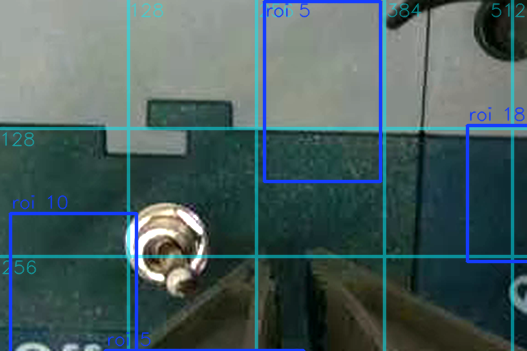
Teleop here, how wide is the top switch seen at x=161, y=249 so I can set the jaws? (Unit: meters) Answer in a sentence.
Width-wise, the top switch seen at x=161, y=249 comes in at 0.017 metres.

